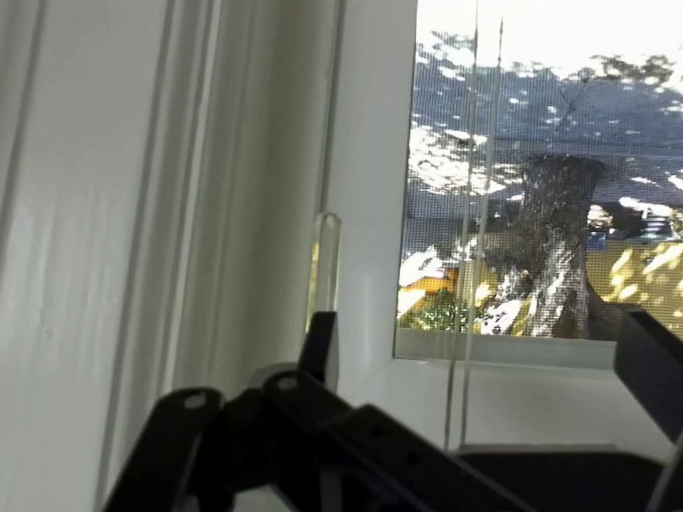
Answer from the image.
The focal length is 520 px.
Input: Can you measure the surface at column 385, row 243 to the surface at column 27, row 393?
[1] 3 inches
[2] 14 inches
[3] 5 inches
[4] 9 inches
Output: 3
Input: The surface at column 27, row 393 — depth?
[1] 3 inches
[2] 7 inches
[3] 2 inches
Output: 2
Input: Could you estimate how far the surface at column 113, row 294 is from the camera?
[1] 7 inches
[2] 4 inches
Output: 1
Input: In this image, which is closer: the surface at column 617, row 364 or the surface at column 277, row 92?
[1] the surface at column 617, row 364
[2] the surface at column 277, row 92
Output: 1
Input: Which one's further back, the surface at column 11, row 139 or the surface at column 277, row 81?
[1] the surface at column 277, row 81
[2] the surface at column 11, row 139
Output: 1
